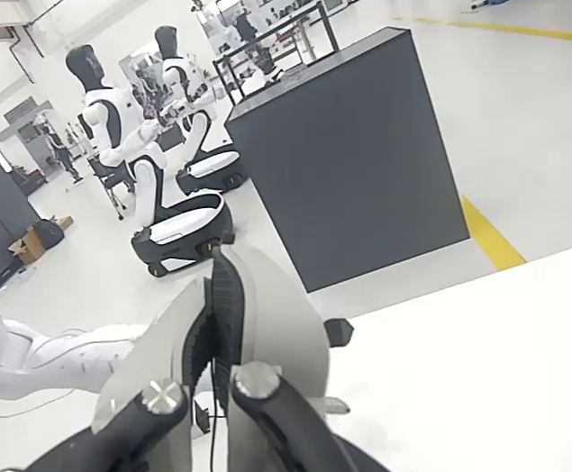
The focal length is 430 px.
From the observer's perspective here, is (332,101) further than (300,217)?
No

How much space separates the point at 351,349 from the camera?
72.8cm

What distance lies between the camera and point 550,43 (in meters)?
3.644

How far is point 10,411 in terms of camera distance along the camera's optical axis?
2.078m

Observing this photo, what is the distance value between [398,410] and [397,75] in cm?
150.2

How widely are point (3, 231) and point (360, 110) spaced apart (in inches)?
148.40

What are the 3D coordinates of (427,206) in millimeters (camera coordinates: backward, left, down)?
(-2047, -624, -125)

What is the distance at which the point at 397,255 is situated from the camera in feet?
7.013

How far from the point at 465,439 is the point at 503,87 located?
130.22 inches

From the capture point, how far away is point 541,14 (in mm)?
4279

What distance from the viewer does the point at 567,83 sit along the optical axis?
2948mm

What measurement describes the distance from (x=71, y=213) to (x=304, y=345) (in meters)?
5.573

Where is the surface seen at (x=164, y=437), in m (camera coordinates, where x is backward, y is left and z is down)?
(-0.077, 0.022, 0.038)

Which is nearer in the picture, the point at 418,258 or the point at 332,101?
the point at 332,101

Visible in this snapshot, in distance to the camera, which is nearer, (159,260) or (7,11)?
(159,260)

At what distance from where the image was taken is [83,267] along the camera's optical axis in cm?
360.8

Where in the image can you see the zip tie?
(213,464)

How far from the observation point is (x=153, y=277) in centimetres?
293.7
